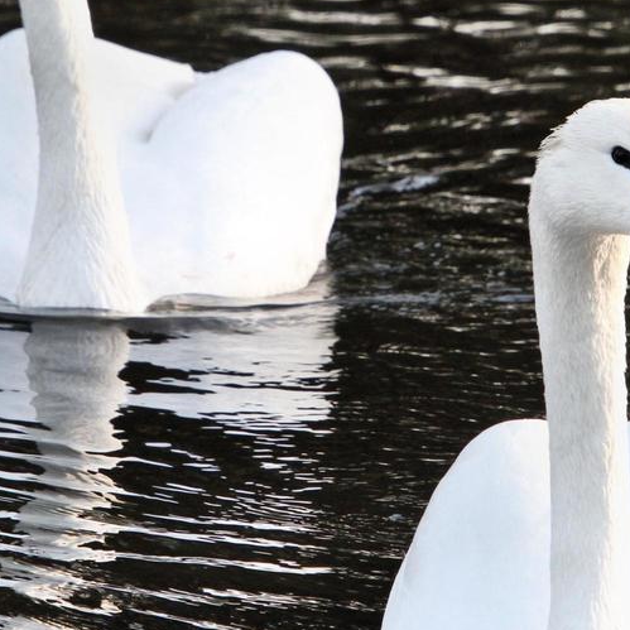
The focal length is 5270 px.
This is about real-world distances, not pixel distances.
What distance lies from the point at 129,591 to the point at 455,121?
983 centimetres

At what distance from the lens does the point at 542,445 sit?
13894 millimetres

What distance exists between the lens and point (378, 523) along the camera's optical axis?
1563cm

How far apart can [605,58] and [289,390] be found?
8346 mm

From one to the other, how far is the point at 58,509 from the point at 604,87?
966cm

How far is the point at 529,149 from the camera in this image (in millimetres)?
23443

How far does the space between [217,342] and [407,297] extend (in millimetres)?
1133

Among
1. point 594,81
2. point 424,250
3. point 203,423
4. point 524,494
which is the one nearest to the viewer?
point 524,494

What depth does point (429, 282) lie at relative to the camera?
2040 centimetres

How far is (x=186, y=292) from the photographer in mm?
20225

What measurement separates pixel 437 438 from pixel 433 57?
366 inches

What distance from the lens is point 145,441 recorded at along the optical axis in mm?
17242

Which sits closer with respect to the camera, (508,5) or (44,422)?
(44,422)

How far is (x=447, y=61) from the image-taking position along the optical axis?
26.1 m

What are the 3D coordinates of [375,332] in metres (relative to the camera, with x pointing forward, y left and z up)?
(19.44, -0.22, -0.07)

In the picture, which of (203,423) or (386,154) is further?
(386,154)

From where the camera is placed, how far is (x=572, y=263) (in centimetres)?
1216

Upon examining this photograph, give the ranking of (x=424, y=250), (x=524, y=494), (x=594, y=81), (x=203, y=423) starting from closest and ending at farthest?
(x=524, y=494) → (x=203, y=423) → (x=424, y=250) → (x=594, y=81)

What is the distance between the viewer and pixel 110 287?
1984 centimetres

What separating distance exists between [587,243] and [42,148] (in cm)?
815

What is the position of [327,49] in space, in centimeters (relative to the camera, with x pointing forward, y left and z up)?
(2675, -6, 135)

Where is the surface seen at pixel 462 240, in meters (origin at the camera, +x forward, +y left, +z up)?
(21.29, -0.60, 0.30)

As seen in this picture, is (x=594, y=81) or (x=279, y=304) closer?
(x=279, y=304)
